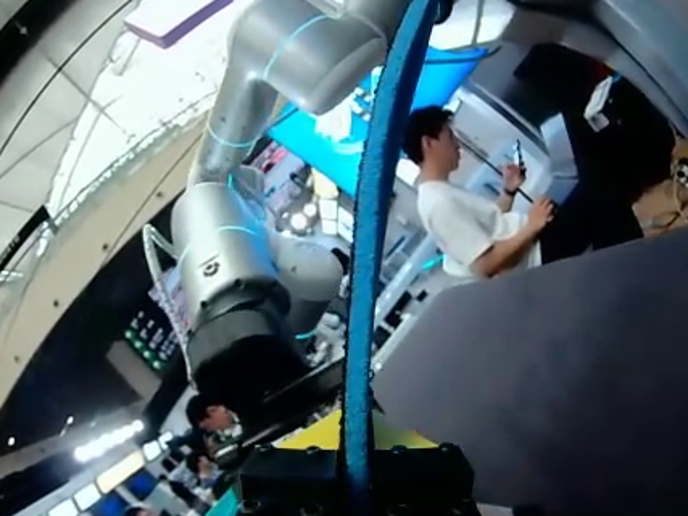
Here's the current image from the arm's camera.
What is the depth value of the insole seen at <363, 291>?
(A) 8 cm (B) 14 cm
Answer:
(A)
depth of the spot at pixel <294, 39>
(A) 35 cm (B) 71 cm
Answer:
(A)
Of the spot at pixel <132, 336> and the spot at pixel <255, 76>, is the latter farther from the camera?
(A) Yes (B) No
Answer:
(B)
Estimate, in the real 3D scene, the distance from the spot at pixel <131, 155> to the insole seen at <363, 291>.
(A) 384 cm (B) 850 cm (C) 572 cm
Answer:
(C)
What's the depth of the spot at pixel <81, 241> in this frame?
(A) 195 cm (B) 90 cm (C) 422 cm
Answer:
(C)
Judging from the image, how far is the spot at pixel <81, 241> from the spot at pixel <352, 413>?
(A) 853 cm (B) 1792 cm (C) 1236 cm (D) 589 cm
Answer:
(D)
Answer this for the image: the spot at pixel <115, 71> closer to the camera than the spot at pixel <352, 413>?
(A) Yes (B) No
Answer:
(B)
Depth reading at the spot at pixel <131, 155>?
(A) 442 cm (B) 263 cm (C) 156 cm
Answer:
(A)
